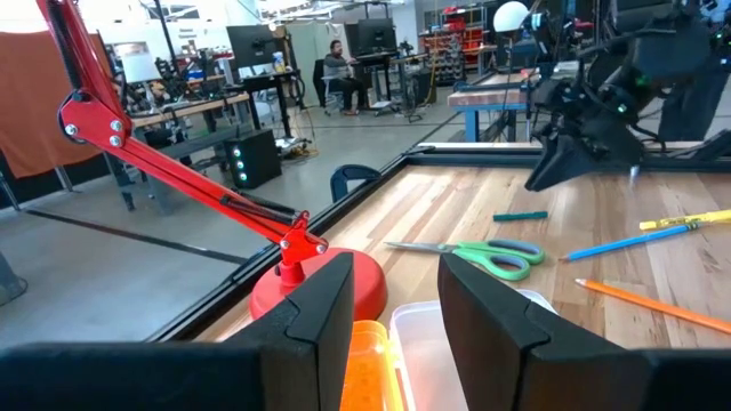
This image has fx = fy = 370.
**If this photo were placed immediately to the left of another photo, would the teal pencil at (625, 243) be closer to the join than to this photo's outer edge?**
yes

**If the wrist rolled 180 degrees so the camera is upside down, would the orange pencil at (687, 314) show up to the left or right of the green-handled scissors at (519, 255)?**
left

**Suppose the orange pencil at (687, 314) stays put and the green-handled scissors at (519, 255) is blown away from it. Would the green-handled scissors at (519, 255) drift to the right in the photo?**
no

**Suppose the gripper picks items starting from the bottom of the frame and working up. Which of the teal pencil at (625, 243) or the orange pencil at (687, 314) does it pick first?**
the orange pencil

